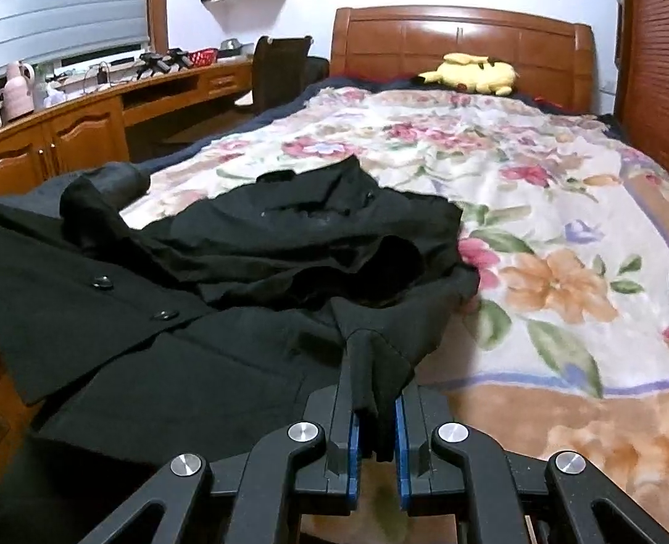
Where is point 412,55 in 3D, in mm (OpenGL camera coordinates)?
(381, 1131, -1797)

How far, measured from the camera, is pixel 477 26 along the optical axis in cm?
161.7

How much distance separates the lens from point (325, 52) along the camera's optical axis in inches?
81.30

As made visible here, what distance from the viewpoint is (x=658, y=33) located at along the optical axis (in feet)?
2.737

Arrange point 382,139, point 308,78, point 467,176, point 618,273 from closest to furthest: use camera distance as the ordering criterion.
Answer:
point 618,273, point 467,176, point 382,139, point 308,78

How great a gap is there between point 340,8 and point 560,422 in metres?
2.296

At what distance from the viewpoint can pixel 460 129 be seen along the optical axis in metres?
1.165

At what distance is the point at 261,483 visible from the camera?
64mm

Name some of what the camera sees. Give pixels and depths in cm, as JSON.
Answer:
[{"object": "long desk", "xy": [89, 119], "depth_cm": 119.8}]

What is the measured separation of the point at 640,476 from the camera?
7.37 inches

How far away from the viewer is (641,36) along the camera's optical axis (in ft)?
3.245

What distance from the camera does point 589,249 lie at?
47.7 centimetres

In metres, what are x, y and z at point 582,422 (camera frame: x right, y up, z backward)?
(0.189, -0.120, -0.244)

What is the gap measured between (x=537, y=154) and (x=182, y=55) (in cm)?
178.2

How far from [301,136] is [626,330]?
101.7 cm

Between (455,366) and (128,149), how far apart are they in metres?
1.632

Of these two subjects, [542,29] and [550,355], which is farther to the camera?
[542,29]
